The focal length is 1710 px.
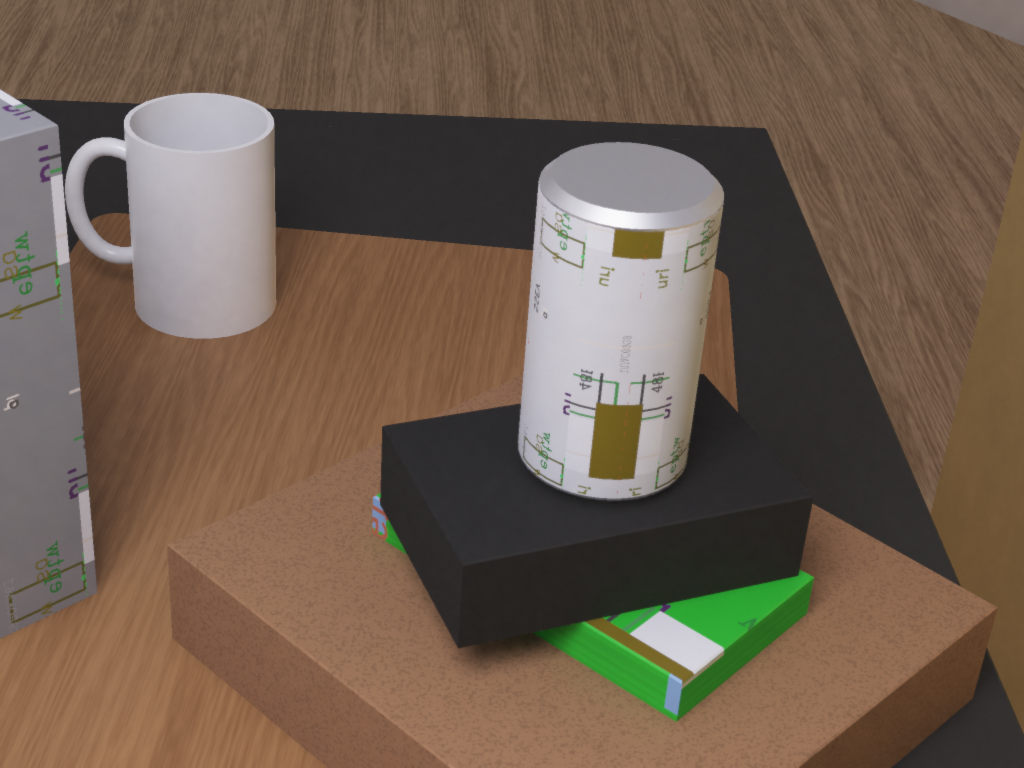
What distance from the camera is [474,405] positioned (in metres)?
0.811

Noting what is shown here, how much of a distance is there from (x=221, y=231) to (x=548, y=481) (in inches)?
13.25

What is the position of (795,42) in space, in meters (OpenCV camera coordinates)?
(0.521, -0.627, 3.148)

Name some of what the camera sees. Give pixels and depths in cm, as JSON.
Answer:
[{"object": "can", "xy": [617, 318], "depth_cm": 60.1}, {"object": "box", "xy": [577, 549], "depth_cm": 62.9}]

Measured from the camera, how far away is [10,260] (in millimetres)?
649

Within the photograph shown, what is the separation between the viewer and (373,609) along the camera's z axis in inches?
26.79

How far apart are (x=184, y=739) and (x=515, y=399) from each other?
231mm

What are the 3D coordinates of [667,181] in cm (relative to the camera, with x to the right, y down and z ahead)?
(5.5, -7.2, 60.6)

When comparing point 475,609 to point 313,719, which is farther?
point 313,719

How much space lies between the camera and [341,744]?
661 mm

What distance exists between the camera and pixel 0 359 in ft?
2.183

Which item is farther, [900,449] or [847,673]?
[900,449]

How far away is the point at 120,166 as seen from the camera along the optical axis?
1.124 meters

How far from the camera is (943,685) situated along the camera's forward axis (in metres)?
0.700

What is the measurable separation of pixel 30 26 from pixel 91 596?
7.947 ft

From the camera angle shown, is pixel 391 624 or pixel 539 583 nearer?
pixel 539 583

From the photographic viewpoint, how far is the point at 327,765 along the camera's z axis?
67.5 centimetres

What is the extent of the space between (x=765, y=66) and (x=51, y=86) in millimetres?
1225
